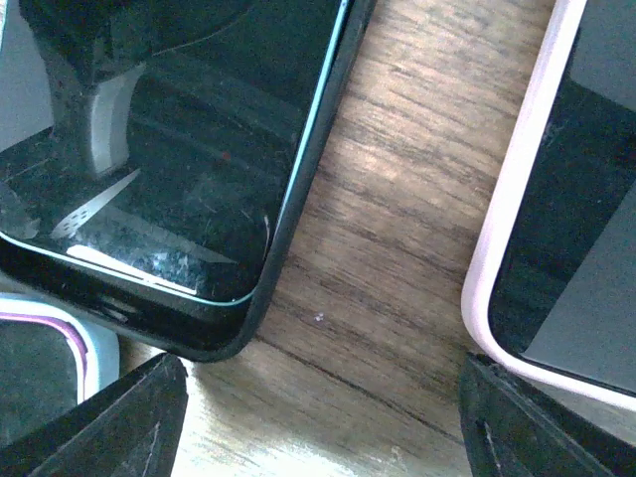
Input: Sideways distance, fingertips to the phone at pixel (549, 297)?
Output: 4.9 centimeters to the right.
Input: How should the TCP move vertically in its camera image, up or down, to point straight at the phone at pixel (549, 297)?
Output: Up.
